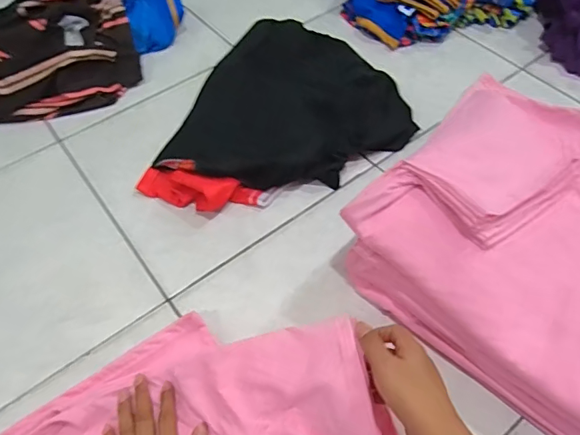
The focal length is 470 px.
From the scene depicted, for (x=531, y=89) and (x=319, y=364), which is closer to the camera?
(x=319, y=364)

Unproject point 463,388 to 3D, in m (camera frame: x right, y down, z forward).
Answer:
(0.216, 0.213, 0.582)

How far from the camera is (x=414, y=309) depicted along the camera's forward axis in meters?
0.60

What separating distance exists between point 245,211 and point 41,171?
369 mm

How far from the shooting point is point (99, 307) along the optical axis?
0.65m

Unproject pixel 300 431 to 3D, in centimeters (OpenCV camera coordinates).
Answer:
(1.1, 23.2, 51.0)

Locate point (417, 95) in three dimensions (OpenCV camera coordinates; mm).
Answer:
(247, -235, 906)

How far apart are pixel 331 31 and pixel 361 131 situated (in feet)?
1.05

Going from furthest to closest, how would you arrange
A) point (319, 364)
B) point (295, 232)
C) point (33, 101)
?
point (33, 101) > point (295, 232) > point (319, 364)

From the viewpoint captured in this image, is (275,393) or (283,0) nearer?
(275,393)

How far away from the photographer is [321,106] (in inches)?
32.68

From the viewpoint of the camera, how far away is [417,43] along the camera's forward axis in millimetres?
1012

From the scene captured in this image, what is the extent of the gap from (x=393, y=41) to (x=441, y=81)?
15.2cm

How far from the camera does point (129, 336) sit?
24.77 inches

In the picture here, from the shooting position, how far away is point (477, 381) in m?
0.57

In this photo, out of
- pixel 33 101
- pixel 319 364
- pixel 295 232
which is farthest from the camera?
pixel 33 101

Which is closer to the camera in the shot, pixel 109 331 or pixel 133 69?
pixel 109 331

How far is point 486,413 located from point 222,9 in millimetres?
1032

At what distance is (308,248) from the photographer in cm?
71.9

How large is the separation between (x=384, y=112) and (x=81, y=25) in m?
0.65

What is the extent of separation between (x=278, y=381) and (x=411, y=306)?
198mm

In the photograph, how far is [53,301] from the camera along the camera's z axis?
655 millimetres

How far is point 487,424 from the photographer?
56.1 cm
